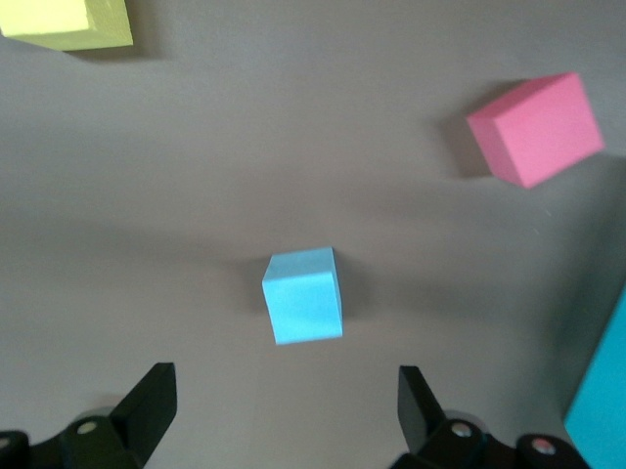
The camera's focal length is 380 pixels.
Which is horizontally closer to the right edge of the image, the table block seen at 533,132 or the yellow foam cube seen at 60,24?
the table block
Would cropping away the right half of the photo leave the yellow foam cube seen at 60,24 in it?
yes
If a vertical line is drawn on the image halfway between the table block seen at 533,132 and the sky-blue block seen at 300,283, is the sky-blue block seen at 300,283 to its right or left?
left
